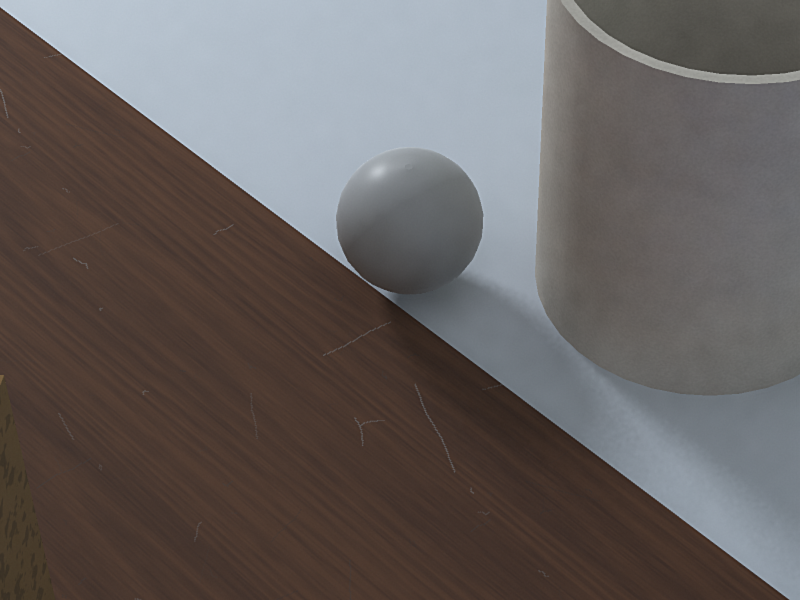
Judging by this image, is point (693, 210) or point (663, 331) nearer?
point (693, 210)

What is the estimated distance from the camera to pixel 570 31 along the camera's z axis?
499 millimetres

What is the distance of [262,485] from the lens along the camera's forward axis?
53.5 centimetres

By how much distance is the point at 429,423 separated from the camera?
0.55m

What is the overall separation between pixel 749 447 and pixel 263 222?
15.3 centimetres

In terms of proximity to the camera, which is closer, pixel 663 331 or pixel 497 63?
pixel 663 331

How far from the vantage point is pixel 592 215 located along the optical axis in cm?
52.8

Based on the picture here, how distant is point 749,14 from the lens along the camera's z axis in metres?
0.57

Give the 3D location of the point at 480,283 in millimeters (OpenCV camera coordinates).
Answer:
(22, -5, 585)

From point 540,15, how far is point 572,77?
16.2 centimetres

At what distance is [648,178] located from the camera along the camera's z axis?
50.6cm

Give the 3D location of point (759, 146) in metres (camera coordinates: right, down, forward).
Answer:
(0.084, -0.036, 0.492)

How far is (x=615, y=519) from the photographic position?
1.724ft

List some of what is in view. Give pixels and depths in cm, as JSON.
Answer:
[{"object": "ball", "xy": [409, 220], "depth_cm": 55.1}]

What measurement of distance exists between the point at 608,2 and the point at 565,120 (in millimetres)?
54

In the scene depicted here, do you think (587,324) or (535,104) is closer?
(587,324)

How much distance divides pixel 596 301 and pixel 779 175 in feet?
0.23

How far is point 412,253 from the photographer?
0.55 m
